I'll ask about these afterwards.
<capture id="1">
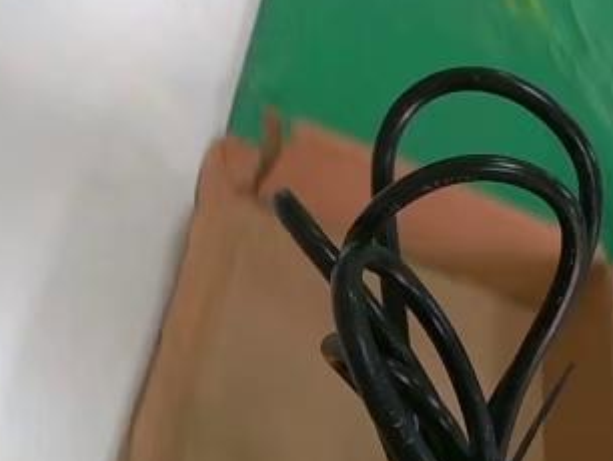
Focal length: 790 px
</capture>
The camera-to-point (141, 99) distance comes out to 39.5 centimeters.
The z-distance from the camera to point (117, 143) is 37.9 centimeters.
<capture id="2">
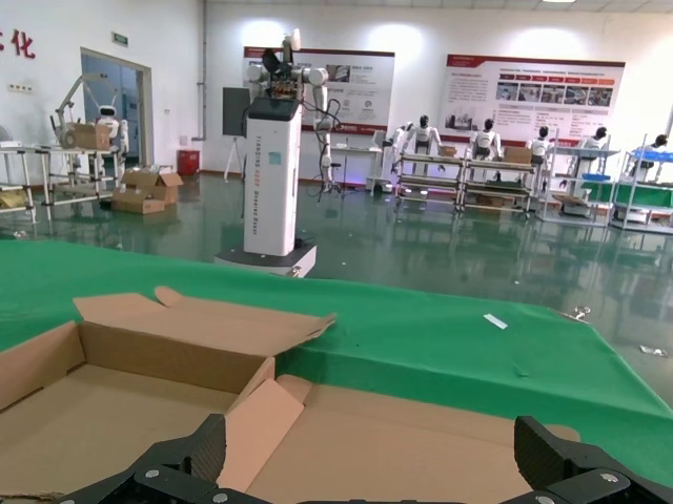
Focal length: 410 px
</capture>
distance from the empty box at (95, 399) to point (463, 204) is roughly 571.9 centimeters
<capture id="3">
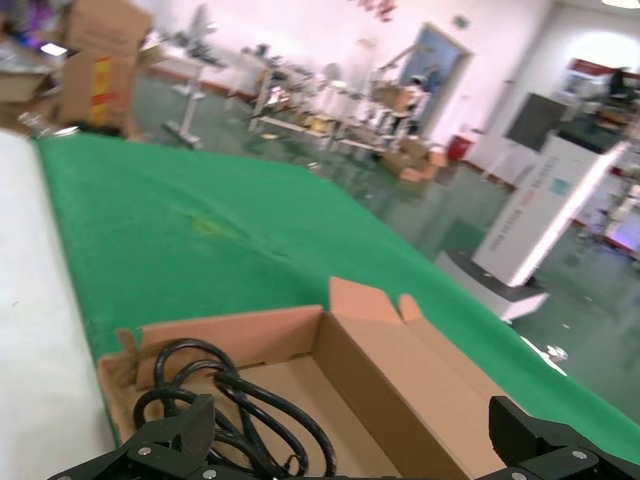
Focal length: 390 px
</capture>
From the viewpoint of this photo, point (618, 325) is 297.7 centimeters away.
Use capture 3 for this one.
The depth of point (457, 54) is 543.4 centimeters.
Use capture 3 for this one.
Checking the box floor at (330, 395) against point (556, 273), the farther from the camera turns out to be point (556, 273).
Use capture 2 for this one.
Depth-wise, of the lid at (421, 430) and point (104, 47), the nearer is the lid at (421, 430).
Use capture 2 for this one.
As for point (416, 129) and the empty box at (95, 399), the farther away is point (416, 129).
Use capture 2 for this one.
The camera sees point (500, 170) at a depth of 555.0 centimeters.
